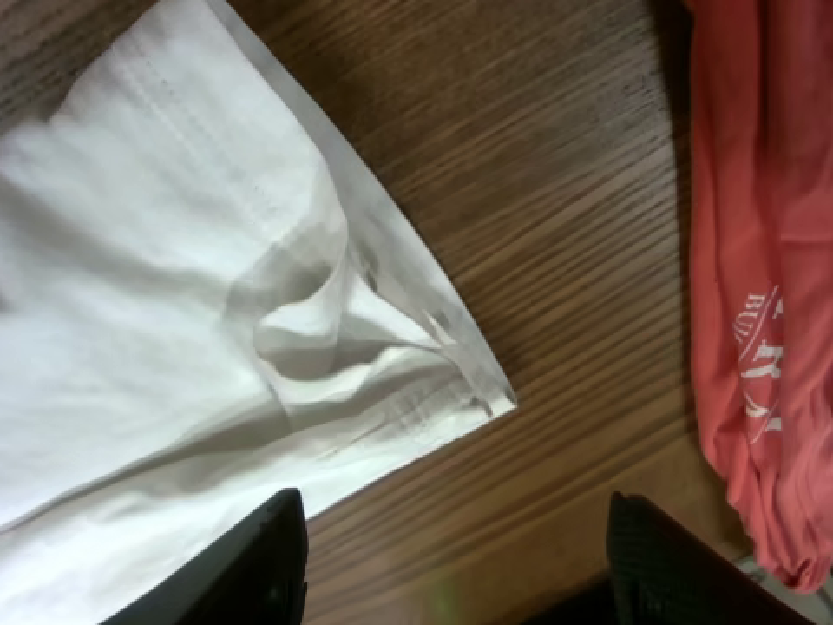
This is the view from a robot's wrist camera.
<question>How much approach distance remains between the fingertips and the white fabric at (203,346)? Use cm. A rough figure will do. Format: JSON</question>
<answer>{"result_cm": 9}</answer>
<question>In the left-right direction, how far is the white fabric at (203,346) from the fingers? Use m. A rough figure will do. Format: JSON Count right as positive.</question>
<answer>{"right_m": -0.09}</answer>
